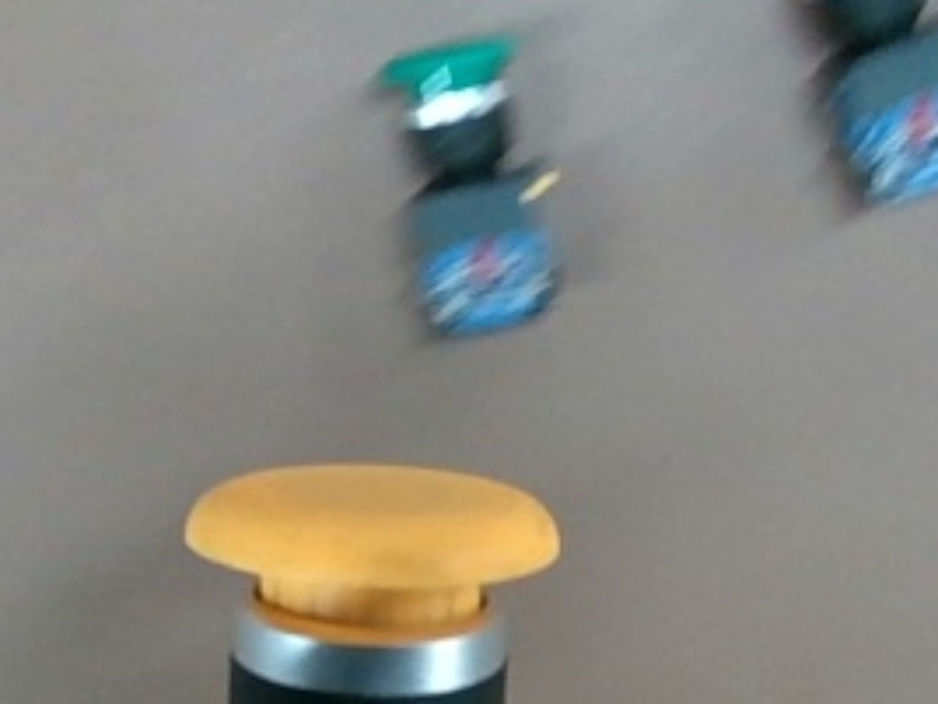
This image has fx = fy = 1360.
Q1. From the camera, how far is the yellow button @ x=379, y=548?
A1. 140 millimeters.

